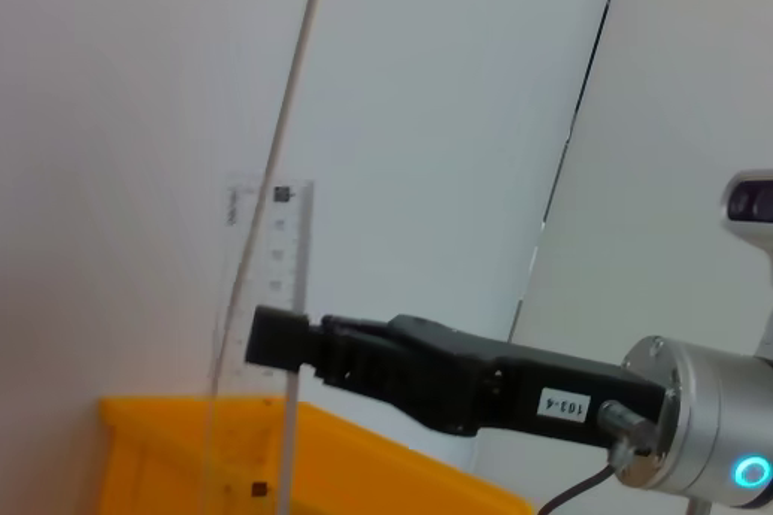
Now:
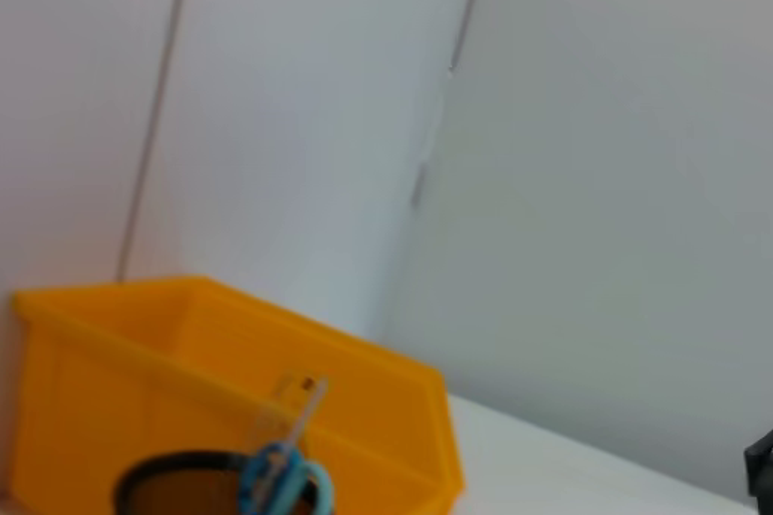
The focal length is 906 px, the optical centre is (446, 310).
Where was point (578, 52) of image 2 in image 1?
[683, 192]
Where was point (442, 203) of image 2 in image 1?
[540, 340]
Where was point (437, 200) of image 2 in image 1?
[536, 337]
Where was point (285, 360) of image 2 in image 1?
[371, 485]
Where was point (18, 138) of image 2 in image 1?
[126, 244]
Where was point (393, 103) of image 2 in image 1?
[494, 237]
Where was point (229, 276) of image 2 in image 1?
[320, 400]
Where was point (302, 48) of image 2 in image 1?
[406, 177]
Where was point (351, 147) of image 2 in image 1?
[450, 277]
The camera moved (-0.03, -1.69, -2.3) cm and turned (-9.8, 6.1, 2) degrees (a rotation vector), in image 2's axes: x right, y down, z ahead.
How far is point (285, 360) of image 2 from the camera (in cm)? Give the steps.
Same point in image 1: (371, 485)
Lens distortion: small
Without the rotation = (371, 485) rotated by (9.8, -6.1, -2) degrees = (278, 333)
Disparity in y = 333 - 360 = -27 px
Pixels from centre = 333 - 310 = 23 px
Depth = (focal length · move down - pixels from centre · move ahead) / disparity = (906 · (-1.69) - 23 · (-2.3)) / (-27) = (-1531.14 - (-52.9)) / (-27) = -1478.24 / (-27) = 54.7 cm
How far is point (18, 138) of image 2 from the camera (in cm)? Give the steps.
Same point in image 1: (126, 244)
Lens distortion: small
Without the rotation = (126, 244) rotated by (9.8, -6.1, -2) degrees = (-3, 92)
Disparity in y = 92 - 138 = -46 px
Pixels from centre = 92 - 310 = -218 px
Depth = (focal length · move down - pixels from centre · move ahead) / disparity = (906 · (-1.69) - (-218) · (-2.3)) / (-46) = (-1531.14 - 501.4) / (-46) = -2032.54 / (-46) = 44.2 cm
